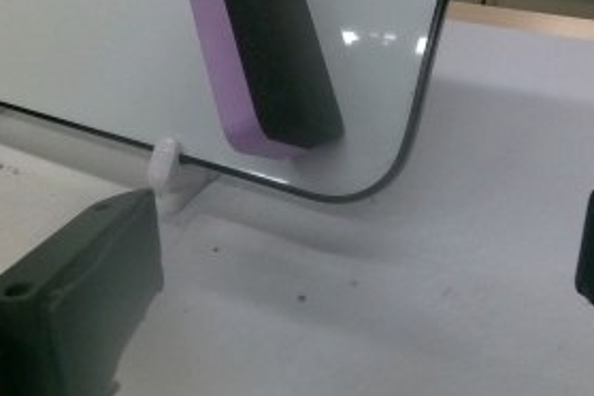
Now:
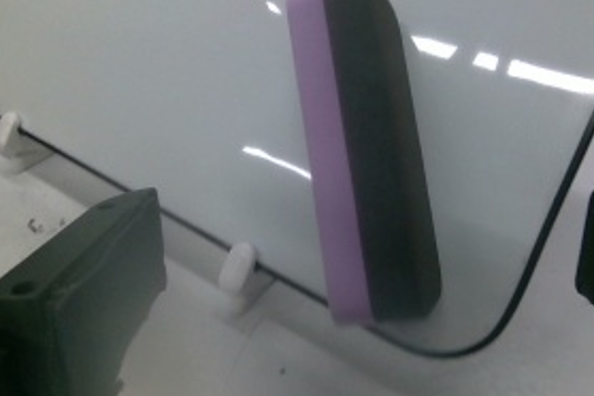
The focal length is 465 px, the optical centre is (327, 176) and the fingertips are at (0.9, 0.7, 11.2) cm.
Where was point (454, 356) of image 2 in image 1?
[364, 196]
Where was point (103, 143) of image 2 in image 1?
[30, 82]
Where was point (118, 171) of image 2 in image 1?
[48, 106]
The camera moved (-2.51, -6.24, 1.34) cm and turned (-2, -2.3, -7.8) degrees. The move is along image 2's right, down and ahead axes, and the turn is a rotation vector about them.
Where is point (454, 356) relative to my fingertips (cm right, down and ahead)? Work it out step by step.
In image 1: (364, 196)
Lens distortion: small
Corrected for the turn = (364, 196) rotated by (2, 2.3, 7.8) degrees = (381, 186)
Parallax in y = 186 - 356 = -170 px
Pixels from centre = 186 - 176 = 10 px
Depth = (focal length * move down - pixels from centre * move ahead) / parallax = (465 * (-6.24) - 10 * 1.34) / (-170) = (-2901.6 - 13.4) / (-170) = -2915 / (-170) = 17.1 cm
Right of the camera = (x - centre x) * depth / focal length = (454 - 327) * 17.1 / 465 = 4.7 cm
Down from the camera = (y - centre y) * depth / focal length = (356 - 176) * 17.1 / 465 = 6.6 cm
From the fingertips = (right, down, depth) - fingertips = (4.7, 6.6, 17.1) - (0.9, 0.7, 11.2) = (3.8, 5.9, 5.9) cm
Is that point where the fingertips would close? no
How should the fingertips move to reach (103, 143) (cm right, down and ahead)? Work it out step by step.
In image 1: (30, 82)
Lens distortion: small
Corrected for the turn = (30, 82) rotated by (2, 2.3, 7.8) degrees = (69, 30)
Parallax in y = 30 - 143 = -113 px
Pixels from centre = 30 - 176 = -146 px
Depth = (focal length * move down - pixels from centre * move ahead) / parallax = (465 * (-6.24) - (-146) * 1.34) / (-113) = (-2901.6 - (-195.64)) / (-113) = -2705.96 / (-113) = 23.9 cm
Right of the camera = (x - centre x) * depth / focal length = (103 - 327) * 23.9 / 465 = -11.5 cm
Down from the camera = (y - centre y) * depth / focal length = (143 - 176) * 23.9 / 465 = -1.7 cm
From the fingertips = (right, down, depth) - fingertips = (-11.5, -1.7, 23.9) - (0.9, 0.7, 11.2) = (-12.4, -2.4, 12.7) cm
Is that point where the fingertips would close? no
